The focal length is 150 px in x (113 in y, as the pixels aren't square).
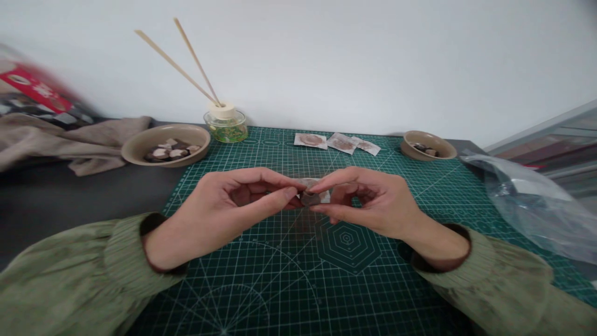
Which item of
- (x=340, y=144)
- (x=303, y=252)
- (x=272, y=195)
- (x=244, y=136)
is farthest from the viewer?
(x=340, y=144)

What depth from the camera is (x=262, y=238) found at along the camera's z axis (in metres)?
0.187

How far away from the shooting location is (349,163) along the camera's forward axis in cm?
29.9

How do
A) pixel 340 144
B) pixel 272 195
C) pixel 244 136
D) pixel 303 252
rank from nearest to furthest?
pixel 272 195 < pixel 303 252 < pixel 244 136 < pixel 340 144

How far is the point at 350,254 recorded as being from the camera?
0.612ft

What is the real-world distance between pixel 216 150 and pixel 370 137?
0.362 m

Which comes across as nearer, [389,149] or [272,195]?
[272,195]

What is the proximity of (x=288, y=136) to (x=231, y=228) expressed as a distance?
27.3cm

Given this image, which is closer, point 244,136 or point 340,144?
point 244,136

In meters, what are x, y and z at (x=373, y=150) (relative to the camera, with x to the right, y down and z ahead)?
(0.177, -0.056, 0.333)

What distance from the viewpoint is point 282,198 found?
0.129m

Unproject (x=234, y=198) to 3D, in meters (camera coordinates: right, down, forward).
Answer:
(-0.069, 0.044, 0.162)

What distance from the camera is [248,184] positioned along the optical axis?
0.573 ft

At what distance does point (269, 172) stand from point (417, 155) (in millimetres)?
334

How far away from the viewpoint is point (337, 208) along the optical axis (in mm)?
147

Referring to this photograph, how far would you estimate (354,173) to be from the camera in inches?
5.57

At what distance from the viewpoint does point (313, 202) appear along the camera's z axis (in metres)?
0.149

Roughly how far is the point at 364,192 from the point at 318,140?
0.629 feet

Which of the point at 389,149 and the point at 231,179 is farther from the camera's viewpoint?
the point at 389,149

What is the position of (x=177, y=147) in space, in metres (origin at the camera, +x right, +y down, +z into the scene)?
(-0.202, -0.049, 0.247)

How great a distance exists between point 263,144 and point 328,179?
0.204 m

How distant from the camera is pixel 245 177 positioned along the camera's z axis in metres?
0.140

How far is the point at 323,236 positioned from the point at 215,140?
29.4 centimetres
